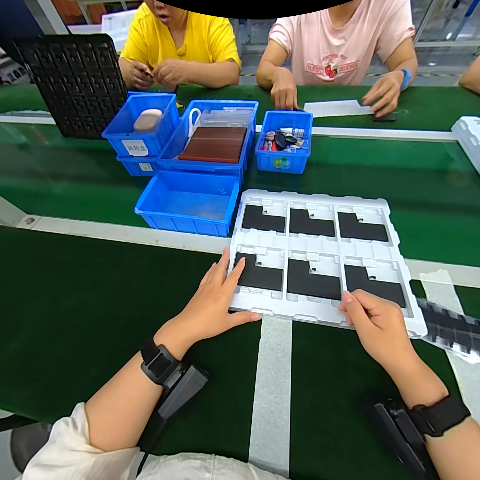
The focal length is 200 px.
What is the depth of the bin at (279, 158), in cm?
56.6
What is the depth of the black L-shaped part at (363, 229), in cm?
41.8
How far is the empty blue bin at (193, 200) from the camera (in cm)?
46.1
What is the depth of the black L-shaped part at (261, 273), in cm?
38.2
